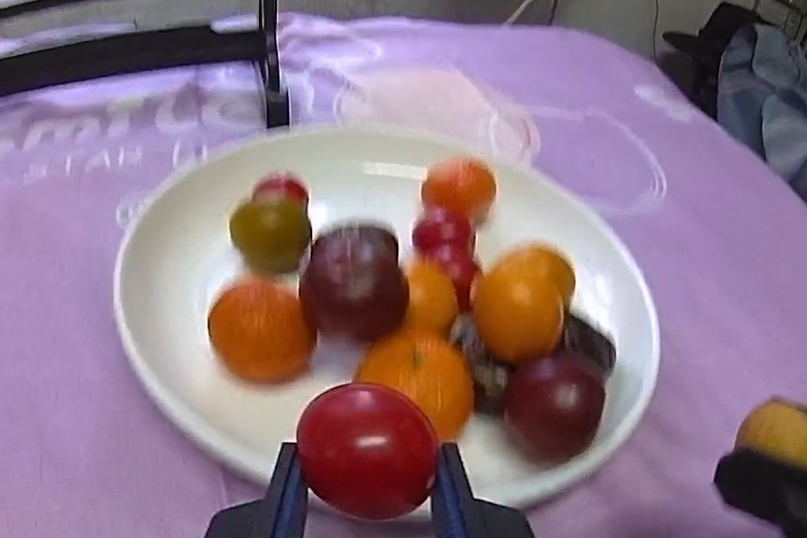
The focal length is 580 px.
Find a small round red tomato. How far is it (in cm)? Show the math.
Location: (439, 225)
Endpoints: (412, 231), (473, 228)
Apparent size = √((473 - 412)² + (231 - 228)²) = 61 px
True size ≈ 3.1 cm
Distance from the camera = focal length × true size / apparent size = 580 × 3.1 / 61 = 29.5 cm
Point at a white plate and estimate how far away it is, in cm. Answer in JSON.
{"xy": [180, 259], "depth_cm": 26.9}
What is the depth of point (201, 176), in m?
0.29
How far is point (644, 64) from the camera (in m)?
0.56
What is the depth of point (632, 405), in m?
0.21
